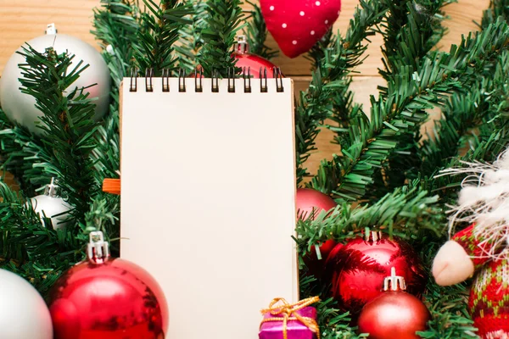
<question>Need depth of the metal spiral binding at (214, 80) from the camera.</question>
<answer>45.1 cm</answer>
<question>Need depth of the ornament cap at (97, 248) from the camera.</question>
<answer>40.0 cm</answer>
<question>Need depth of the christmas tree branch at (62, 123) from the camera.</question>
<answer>42.8 cm</answer>
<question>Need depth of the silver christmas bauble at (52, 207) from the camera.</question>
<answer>47.5 cm</answer>
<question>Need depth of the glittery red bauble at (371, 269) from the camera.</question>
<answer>43.8 cm</answer>
